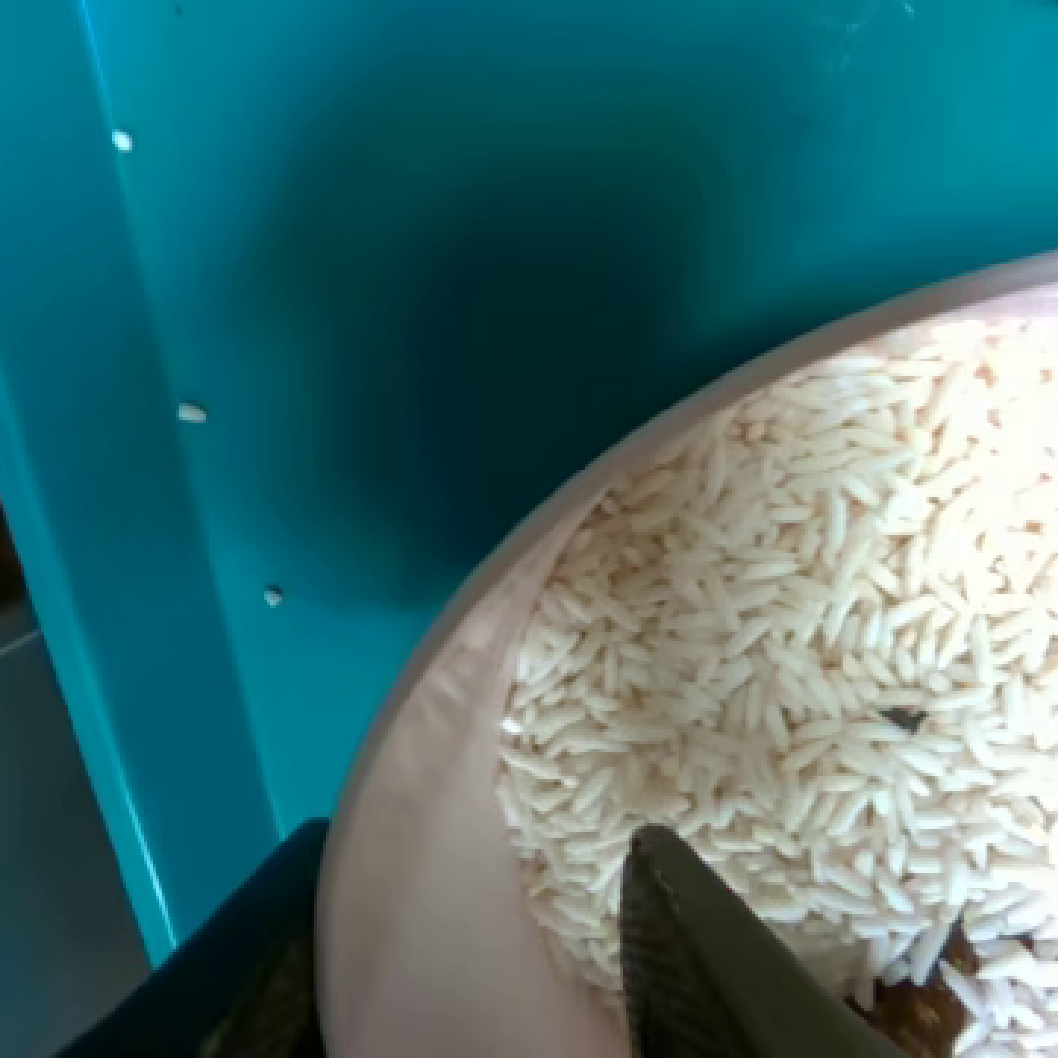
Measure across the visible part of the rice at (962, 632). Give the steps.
Actual size ≈ 6.9 cm
Edge pixels: (962, 324), (962, 1000)
Size in pixels = 1000 − 324 = 676 px
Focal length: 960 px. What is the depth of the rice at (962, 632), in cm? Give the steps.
Depth = focal length × actual size / size in pixels = 960 × 6.9 / 676 = 9.8 cm
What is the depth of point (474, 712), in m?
0.100
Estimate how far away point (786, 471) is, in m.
0.095
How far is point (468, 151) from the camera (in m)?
0.096
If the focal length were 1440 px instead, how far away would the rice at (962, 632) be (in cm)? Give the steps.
Depth = focal length × actual size / size in pixels = 1440 × 6.9 / 676 = 14.7 cm
